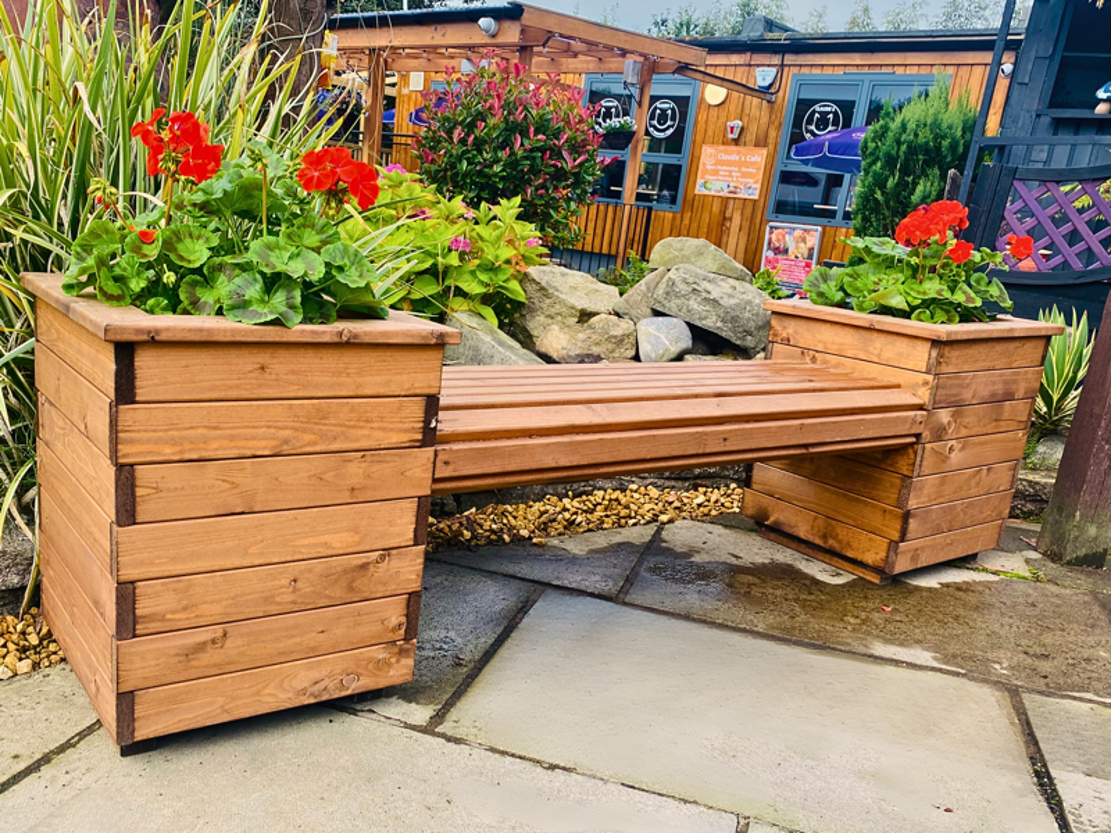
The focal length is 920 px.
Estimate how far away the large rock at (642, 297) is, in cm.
514.1
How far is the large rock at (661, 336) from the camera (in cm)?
470.3
